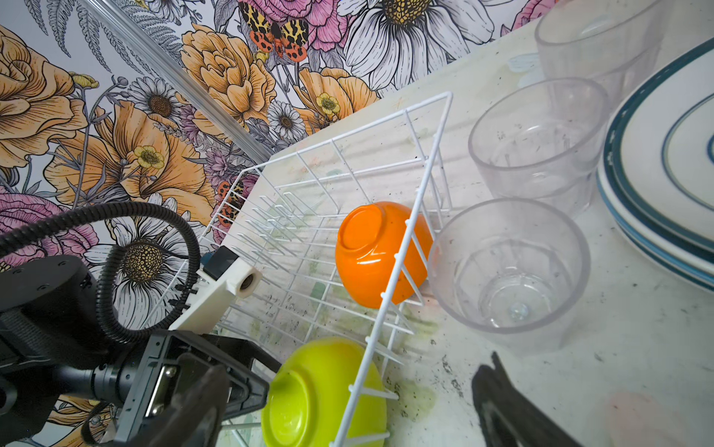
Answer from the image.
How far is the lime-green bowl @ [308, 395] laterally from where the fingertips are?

Compared with the fingertips, the lime-green bowl @ [308, 395] sits off to the side by 3 cm left.

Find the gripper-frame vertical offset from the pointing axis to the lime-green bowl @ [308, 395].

The up/down offset of the lime-green bowl @ [308, 395] from the tool axis, in the gripper's own frame, is 10 cm down.

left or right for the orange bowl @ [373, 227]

To bring the tool in line with the orange bowl @ [373, 227], nudge it right.

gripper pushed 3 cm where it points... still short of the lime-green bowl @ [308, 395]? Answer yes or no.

Yes

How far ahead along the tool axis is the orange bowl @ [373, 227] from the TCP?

The gripper's remaining advance to be level with the orange bowl @ [373, 227] is 16 cm.

